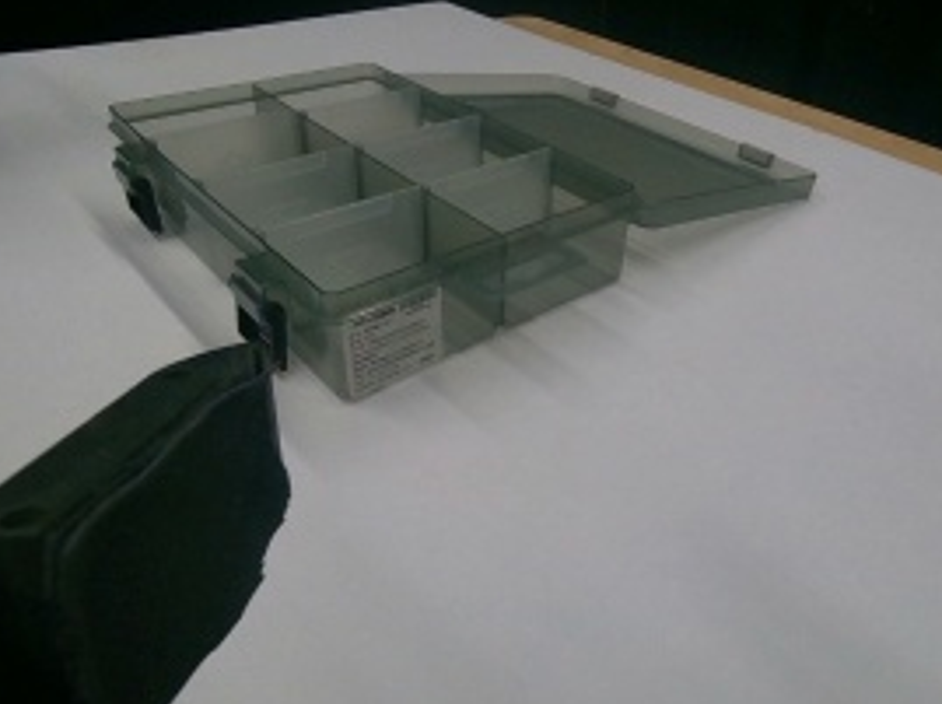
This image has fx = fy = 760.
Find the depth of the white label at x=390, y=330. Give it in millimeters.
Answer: 234 millimeters
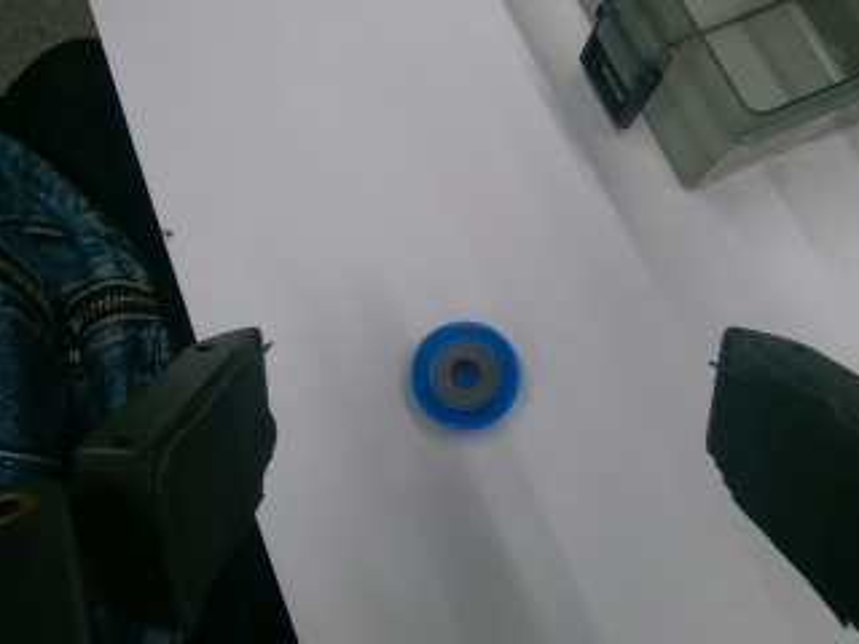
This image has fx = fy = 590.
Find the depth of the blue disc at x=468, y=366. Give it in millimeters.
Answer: 158 millimeters
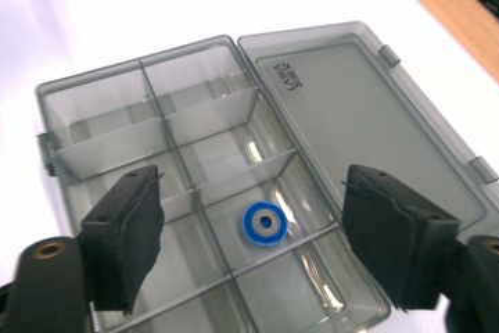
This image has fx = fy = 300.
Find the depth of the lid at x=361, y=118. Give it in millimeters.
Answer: 237 millimeters
